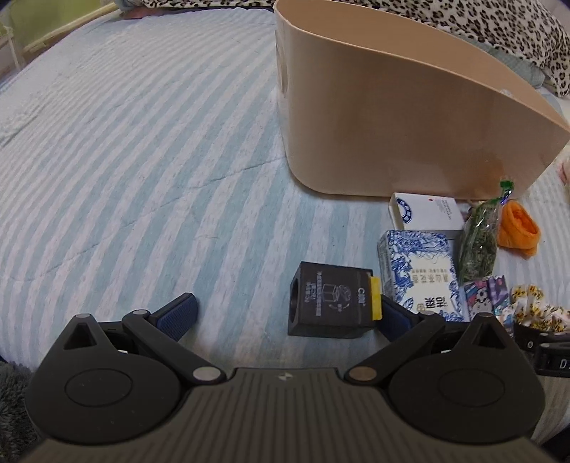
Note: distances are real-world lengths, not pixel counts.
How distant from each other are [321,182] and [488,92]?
0.403 ft

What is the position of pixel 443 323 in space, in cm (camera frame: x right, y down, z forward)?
(5.7, 3.3, 8.0)

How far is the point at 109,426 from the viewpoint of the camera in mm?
34

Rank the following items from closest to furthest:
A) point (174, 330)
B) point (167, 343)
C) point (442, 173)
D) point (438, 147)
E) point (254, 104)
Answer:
point (167, 343), point (174, 330), point (438, 147), point (442, 173), point (254, 104)

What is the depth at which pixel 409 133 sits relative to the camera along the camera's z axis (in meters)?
0.130

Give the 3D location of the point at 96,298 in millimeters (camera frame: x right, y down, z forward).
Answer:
(-121, 42, 135)

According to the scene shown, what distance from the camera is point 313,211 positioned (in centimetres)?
18.1

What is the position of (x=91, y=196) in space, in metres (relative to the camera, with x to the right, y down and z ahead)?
(-0.157, -0.029, 0.171)

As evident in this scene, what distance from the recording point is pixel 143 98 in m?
0.243

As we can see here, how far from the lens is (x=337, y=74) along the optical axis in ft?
0.346

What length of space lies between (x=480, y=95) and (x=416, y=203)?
9.0 centimetres

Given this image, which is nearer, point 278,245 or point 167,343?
point 167,343

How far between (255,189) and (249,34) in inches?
14.81

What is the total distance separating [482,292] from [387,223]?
8.5cm

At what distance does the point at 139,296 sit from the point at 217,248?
0.058 meters

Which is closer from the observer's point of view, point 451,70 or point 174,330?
point 174,330

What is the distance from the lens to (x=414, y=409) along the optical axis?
0.043 meters

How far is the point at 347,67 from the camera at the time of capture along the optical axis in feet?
0.328

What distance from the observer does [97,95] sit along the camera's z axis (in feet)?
0.817

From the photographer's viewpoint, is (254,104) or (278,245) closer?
(278,245)

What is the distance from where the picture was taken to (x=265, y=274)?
0.504 ft

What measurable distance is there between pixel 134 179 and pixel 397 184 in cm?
19.7

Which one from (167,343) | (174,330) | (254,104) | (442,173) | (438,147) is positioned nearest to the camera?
(167,343)
